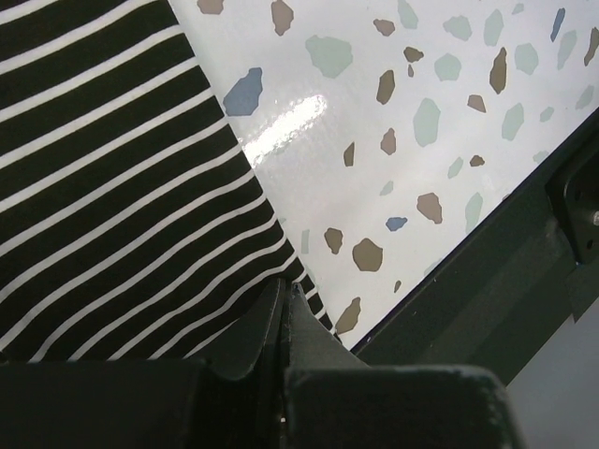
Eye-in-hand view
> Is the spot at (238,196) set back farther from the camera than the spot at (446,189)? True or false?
false
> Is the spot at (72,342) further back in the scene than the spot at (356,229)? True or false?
false
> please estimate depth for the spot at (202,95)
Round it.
Maybe 12cm.
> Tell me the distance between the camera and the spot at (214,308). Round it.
14cm, roughly.
